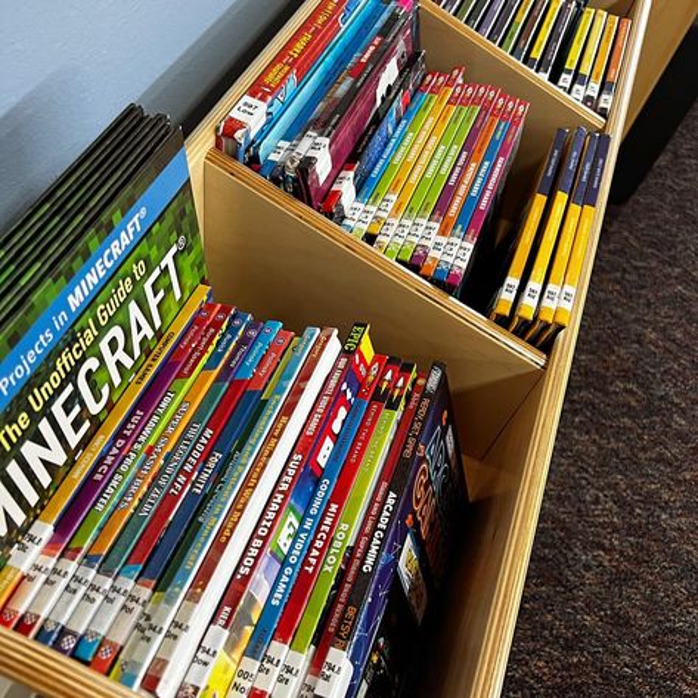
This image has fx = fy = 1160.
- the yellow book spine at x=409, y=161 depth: 1038 mm.
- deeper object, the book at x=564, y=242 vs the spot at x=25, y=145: The book at x=564, y=242.
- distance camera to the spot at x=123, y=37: 897 mm.
